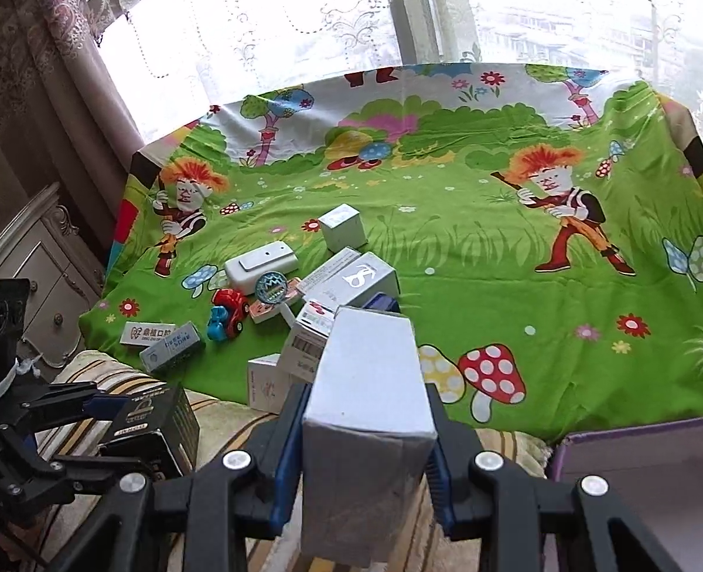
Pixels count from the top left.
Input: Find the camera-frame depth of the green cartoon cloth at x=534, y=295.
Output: Looks like 313 millimeters.
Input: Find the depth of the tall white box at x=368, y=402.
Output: Looks like 95 millimeters.
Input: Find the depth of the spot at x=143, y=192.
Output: Looks like 530 millimeters.
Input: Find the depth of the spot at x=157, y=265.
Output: Looks like 488 millimeters.
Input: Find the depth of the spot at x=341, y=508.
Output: Looks like 90 millimeters.
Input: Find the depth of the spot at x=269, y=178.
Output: Looks like 627 millimeters.
